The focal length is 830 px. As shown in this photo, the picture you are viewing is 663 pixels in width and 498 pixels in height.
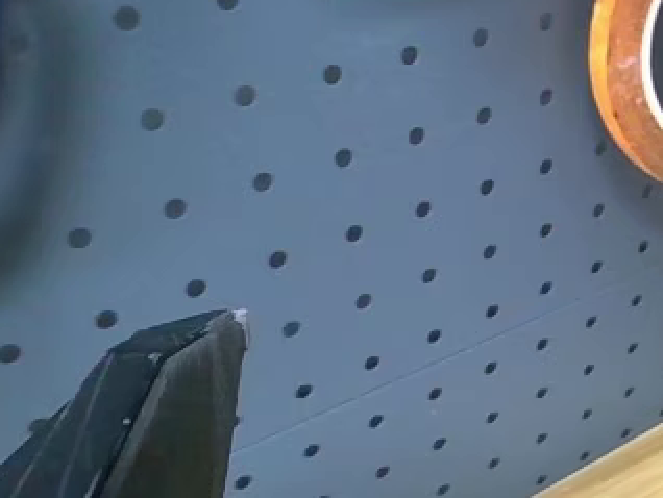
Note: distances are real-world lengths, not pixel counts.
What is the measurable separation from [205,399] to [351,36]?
0.506ft

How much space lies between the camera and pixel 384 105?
0.238m

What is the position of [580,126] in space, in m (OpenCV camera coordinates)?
(0.085, -0.042, 0.274)

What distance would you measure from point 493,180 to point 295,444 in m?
0.111

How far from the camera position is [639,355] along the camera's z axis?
1.135ft

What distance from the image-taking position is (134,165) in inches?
8.41

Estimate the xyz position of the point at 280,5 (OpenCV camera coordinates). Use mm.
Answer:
(-12, -62, 213)

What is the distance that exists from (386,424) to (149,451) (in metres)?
0.229

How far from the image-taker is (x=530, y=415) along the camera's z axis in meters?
0.330

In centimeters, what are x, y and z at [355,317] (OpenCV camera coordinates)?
(0.8, 2.2, 26.7)

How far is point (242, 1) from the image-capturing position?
209 mm

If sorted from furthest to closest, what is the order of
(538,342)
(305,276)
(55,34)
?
1. (538,342)
2. (305,276)
3. (55,34)

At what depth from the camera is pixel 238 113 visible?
22.0cm

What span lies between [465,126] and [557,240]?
0.222 feet

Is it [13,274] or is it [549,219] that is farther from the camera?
[549,219]

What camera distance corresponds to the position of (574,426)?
1.130 ft

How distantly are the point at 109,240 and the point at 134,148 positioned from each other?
2.5 cm

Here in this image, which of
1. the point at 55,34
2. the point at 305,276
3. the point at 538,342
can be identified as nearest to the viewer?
the point at 55,34

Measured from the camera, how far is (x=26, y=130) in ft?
0.646

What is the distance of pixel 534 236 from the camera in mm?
288

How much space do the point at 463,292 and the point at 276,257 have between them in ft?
0.246

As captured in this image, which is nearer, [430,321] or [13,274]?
[13,274]

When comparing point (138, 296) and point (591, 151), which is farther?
point (591, 151)
